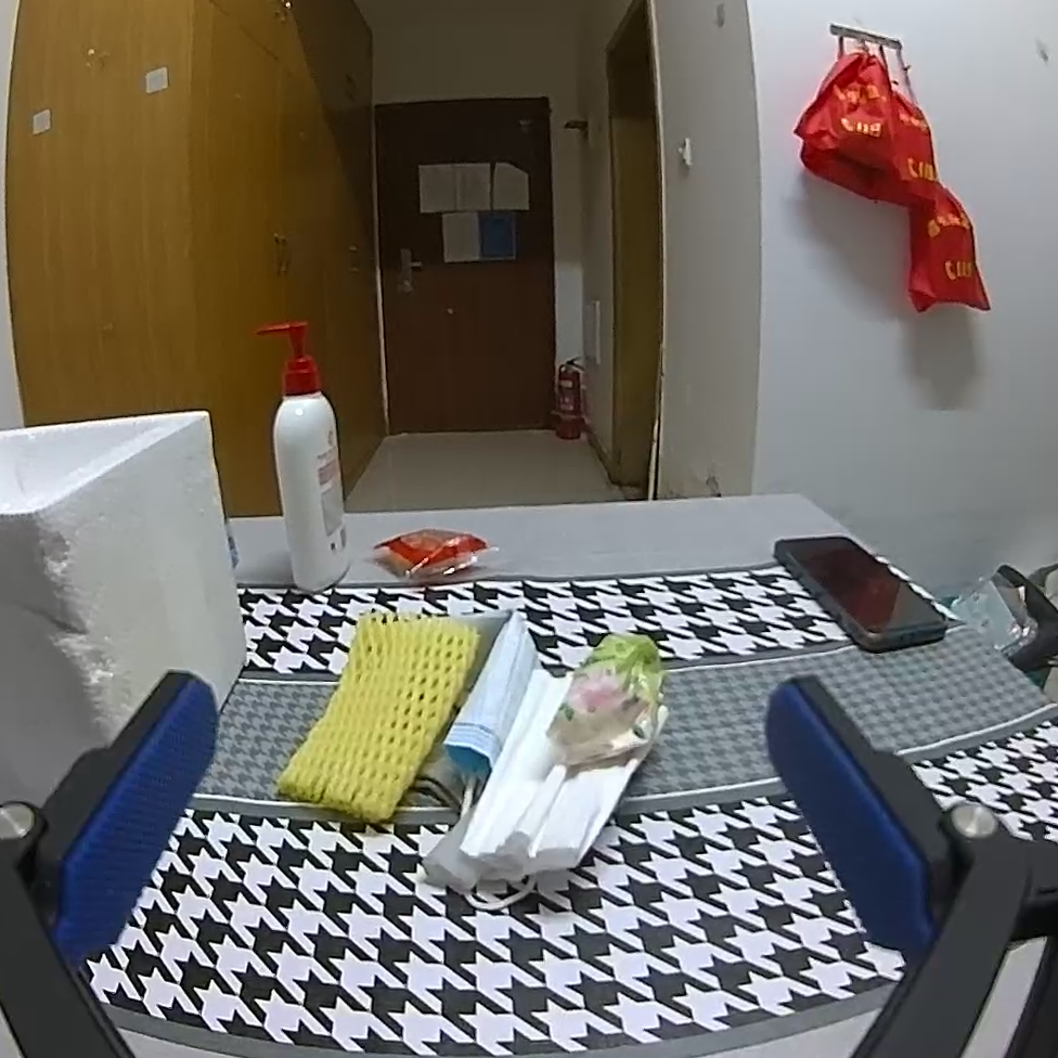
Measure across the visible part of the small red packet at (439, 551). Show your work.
Actual size ≈ 8.1 cm
Opposite edges: (385, 564), (484, 542)
Apparent size = √((484 − 385)² + (564 − 542)²) = 101 px
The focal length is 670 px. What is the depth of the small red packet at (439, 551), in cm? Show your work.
Distance from the camera = focal length × actual size / apparent size = 670 × 8.1 / 101 = 53.7 cm
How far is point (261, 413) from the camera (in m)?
1.894
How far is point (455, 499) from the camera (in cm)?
292.0
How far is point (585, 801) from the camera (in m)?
0.233
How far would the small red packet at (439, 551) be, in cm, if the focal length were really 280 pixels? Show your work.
Distance from the camera = focal length × actual size / apparent size = 280 × 8.1 / 101 = 22.5 cm
